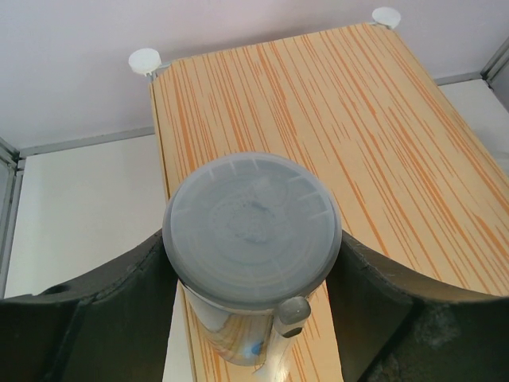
[request] If the grey translucent lid at (x=251, y=226) gets picked up only if it is not closer to the camera than the white knob at (x=145, y=60), does the grey translucent lid at (x=251, y=226) get picked up?
[reply] no
[request] Would pulling the white knob at (x=145, y=60) to the right bring it closer to the centre of the photo?
[reply] yes
[request] If the white knob at (x=145, y=60) is struck on the side facing toward the grey translucent lid at (x=251, y=226), which way does it get knocked from the camera's view, left or right?
[reply] left
